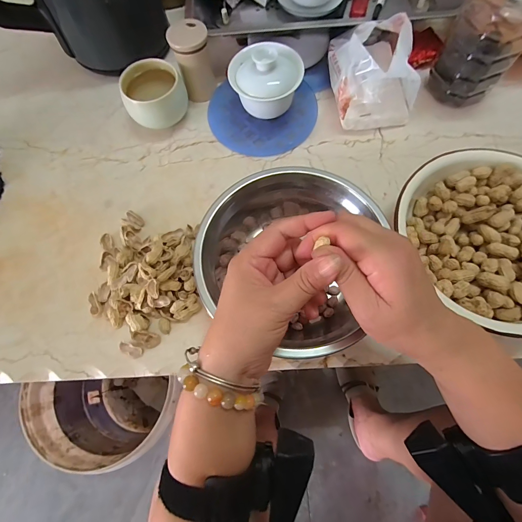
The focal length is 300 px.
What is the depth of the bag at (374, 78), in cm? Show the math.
Opposite edges: (374, 20), (374, 129)
Physical size ≈ 14.4 cm
Size in pixels = 129 - 20 = 109 px
Depth = focal length × physical size / size in pixels = 300 × 14.4 / 109 = 39.6 cm
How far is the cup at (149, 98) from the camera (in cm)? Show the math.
Opposite edges: (153, 58), (153, 129)
Physical size ≈ 9.7 cm
Size in pixels = 129 - 58 = 71 px
Depth = focal length × physical size / size in pixels = 300 × 9.7 / 71 = 41.0 cm
